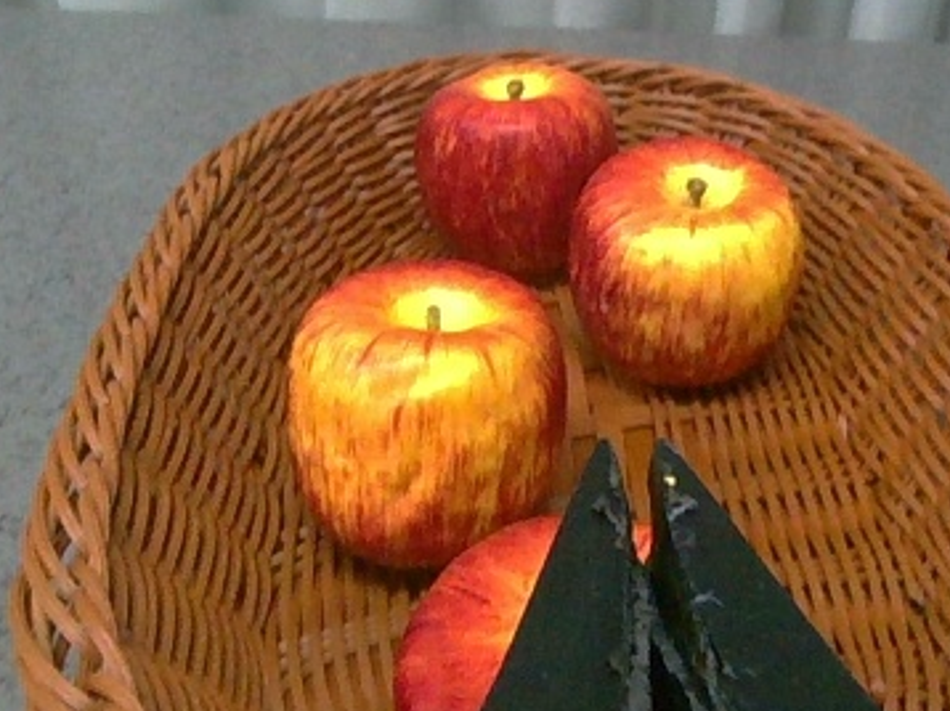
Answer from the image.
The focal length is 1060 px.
Q: how wide would u say the round red-streaked apple at pixel <688, 232> is
Report lengths in inches. Number only.
A: 2.6
Q: How far away from the viewer does the round red-streaked apple at pixel <688, 232> sit? Report lengths in inches. Number only.
A: 11.7
